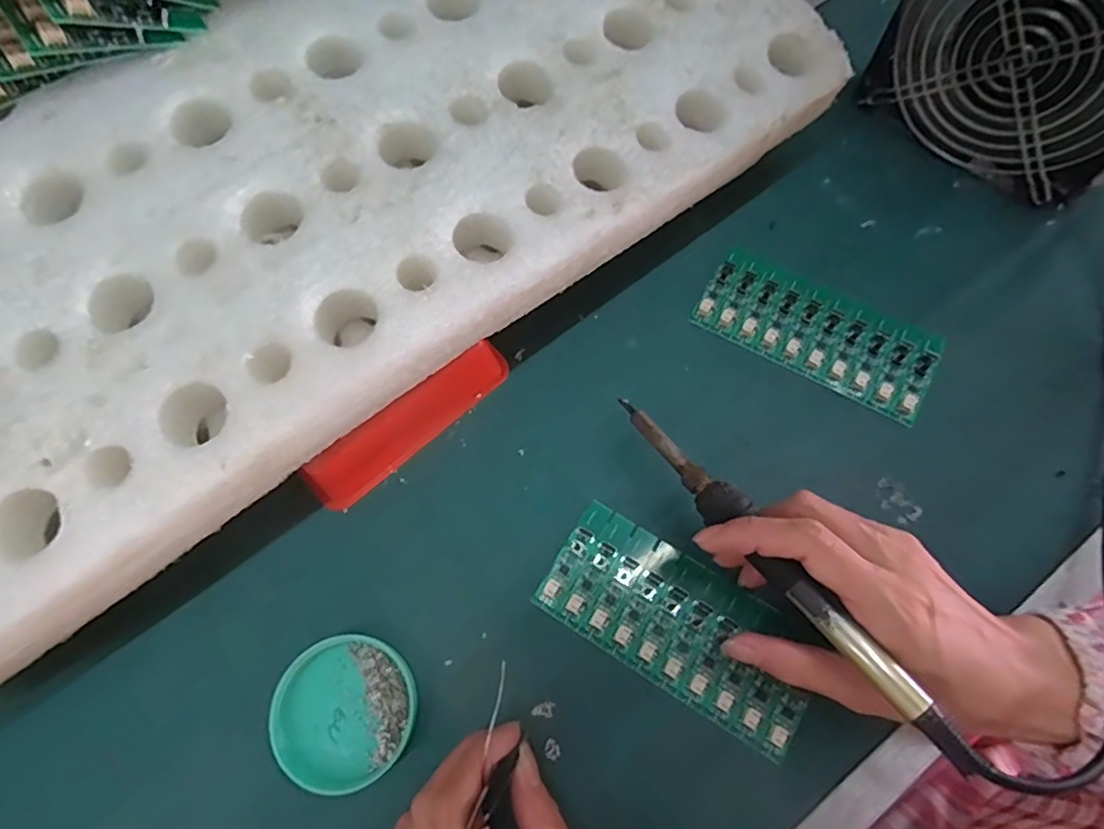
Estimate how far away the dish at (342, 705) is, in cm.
28.5
